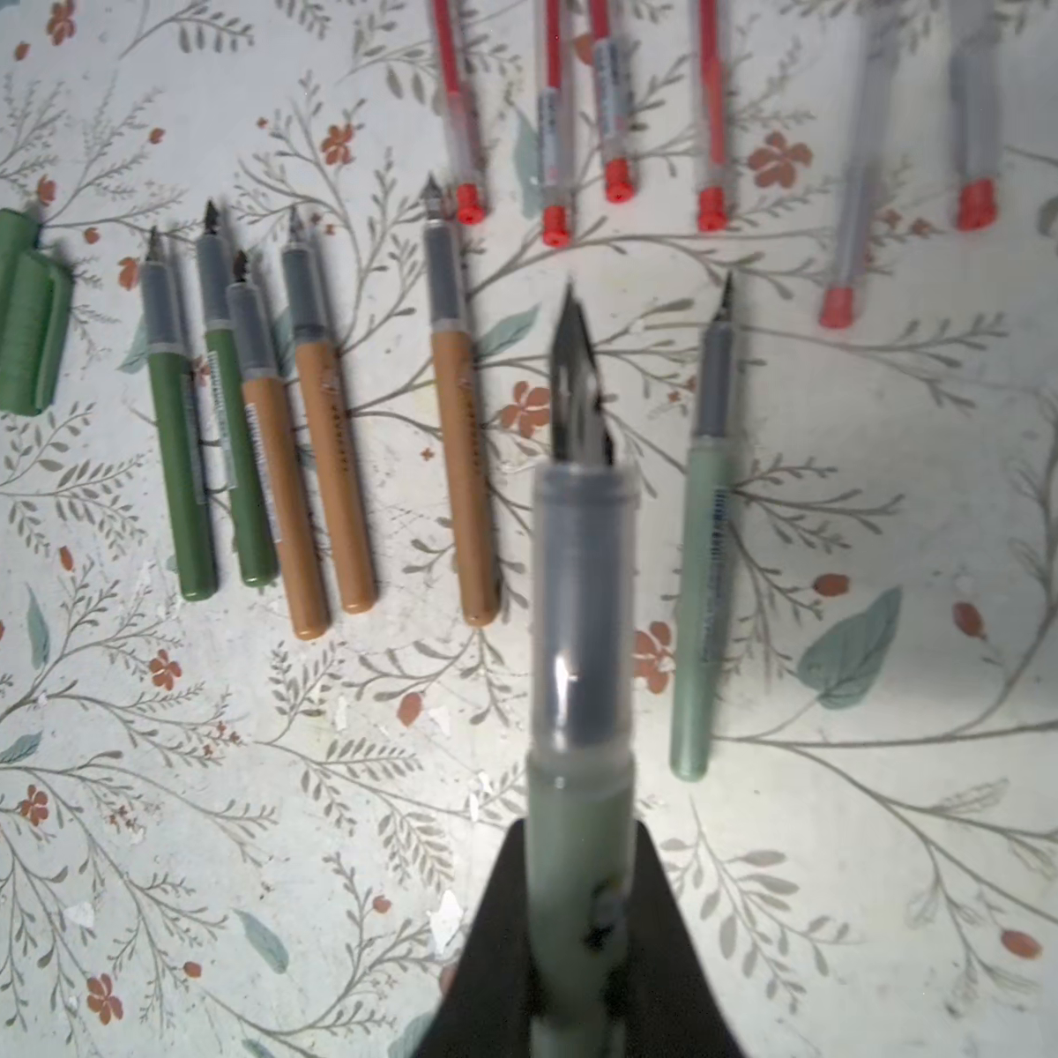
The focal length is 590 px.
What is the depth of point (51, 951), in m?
0.233
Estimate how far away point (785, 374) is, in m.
0.154
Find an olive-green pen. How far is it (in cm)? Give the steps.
Position in the image: (168, 365)
Opposite edges: (150, 232), (202, 599)
Span in pixels = √((202 − 150)² + (599 − 232)²) = 371 px
True span ≈ 12.1 cm
Distance = focal length × true span / span in pixels = 590 × 12.1 / 371 = 19.2 cm
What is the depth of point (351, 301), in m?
0.193
